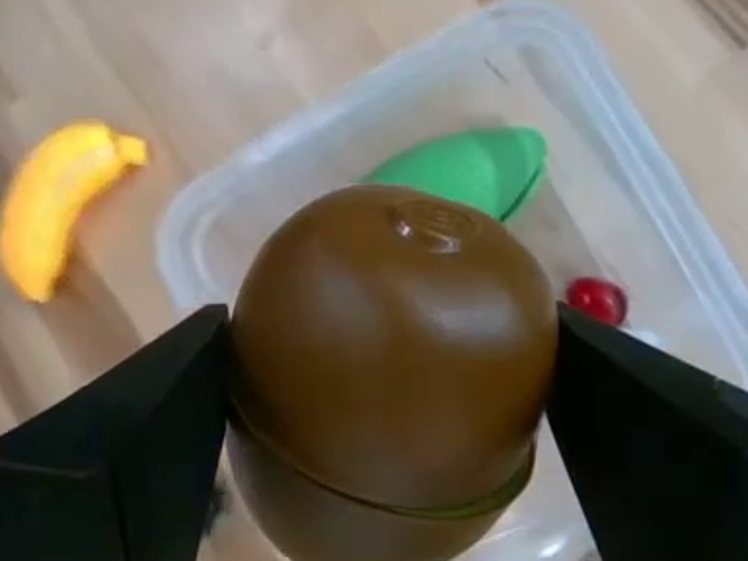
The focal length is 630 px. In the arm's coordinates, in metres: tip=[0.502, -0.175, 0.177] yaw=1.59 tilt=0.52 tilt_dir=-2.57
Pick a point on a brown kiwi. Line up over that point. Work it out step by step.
Brown kiwi: at (392, 376)
Going straight down, the gripper lands at: (393, 330)
Gap right in the image ~ 0.005 m
Gap up in the image ~ -0.003 m
Image right, in the arm's axes = (cos(yaw), sin(yaw)) = (cos(1.59), sin(1.59)) = (-0.019, 1.000)
Image up, in the arm's axes = (-sin(yaw), cos(yaw)) = (-1.000, -0.019)
Move = gap right * image right + gap up * image up = 0.005 * (-0.019, 1.000) + (-0.003) * (-1.000, -0.019) = (0.003, 0.005) m
Goal = tip + move = (0.502, -0.175) + (0.003, 0.005) = (0.505, -0.170) m
Distance to move = sqrt(0.003**2 + 0.005**2) = 0.006 m
Already lined up (within 0.02 m)? 0.006 < 0.02, so yes
